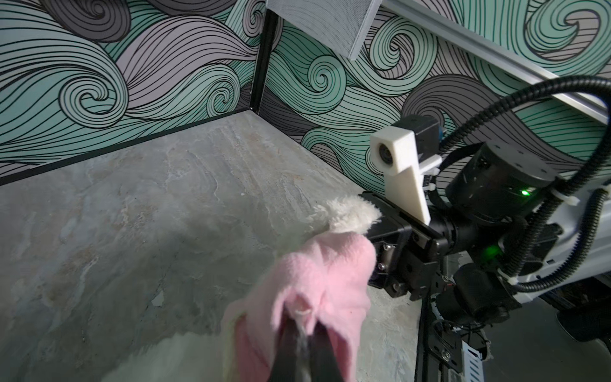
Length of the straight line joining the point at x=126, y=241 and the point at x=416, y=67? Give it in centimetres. 73.3 cm
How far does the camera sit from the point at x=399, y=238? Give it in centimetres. Looks like 18.8 cm.
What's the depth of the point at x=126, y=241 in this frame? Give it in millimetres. Roughly 347 mm.
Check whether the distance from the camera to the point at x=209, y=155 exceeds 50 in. No.
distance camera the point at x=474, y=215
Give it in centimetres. Roughly 22.1 cm from the viewpoint.
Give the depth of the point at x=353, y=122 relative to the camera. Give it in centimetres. It's roughly 69.8 cm from the lens.
